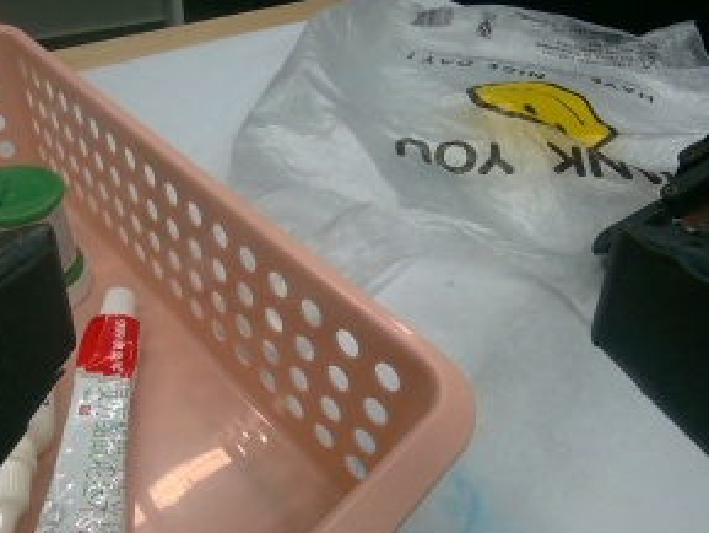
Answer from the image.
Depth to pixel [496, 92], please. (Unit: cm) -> Around 44.4 cm.
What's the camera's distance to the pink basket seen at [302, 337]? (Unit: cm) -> Around 16.6 cm.
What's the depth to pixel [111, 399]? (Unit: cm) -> Around 18.1 cm.
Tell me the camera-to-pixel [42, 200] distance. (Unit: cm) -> Around 19.7 cm.
